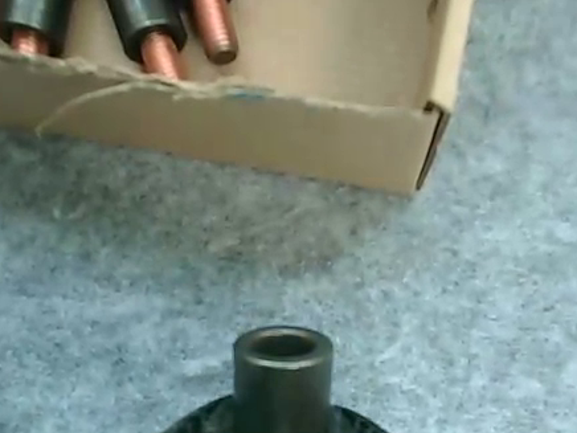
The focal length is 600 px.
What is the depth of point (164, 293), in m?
0.171
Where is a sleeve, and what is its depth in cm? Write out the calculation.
Location: (282, 425)
Edges: (233, 427), (334, 427)
Size in the image = 334 - 233 = 101 px
Real size ≈ 2.0 cm
Depth = focal length × real size / size in the image = 600 × 2.0 / 101 = 11.9 cm
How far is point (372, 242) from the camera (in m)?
0.169
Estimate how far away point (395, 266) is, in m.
0.168
